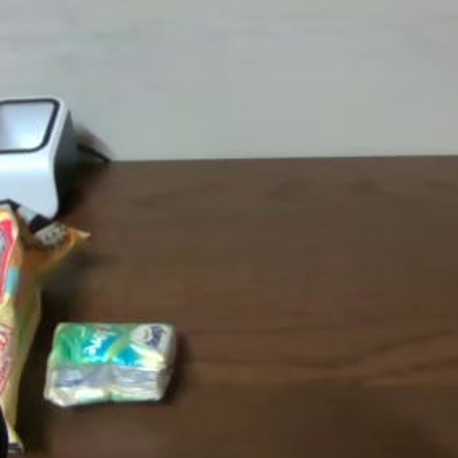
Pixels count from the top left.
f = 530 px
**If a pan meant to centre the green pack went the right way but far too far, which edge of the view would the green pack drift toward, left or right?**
right

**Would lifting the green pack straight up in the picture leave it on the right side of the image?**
no

